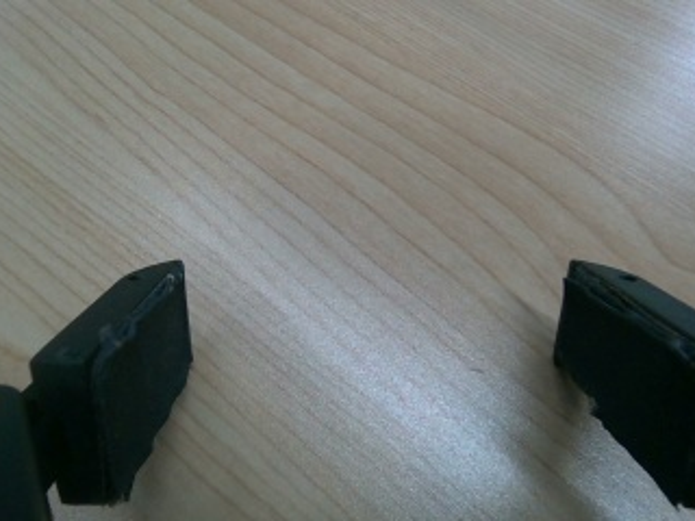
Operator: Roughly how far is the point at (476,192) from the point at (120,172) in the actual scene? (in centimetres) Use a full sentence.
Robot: The distance from the point at (476,192) to the point at (120,172) is 9.6 cm.
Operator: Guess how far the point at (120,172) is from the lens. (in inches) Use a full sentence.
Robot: The z-distance from the camera to the point at (120,172) is 5.0 in.
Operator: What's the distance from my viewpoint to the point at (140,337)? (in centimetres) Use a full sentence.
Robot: The estimated depth of the point at (140,337) from the camera is 6.9 cm.
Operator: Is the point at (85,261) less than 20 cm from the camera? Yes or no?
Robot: Yes
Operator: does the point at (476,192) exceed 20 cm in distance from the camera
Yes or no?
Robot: No
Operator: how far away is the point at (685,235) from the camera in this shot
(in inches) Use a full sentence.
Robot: The point at (685,235) sits 4.7 in from the camera.
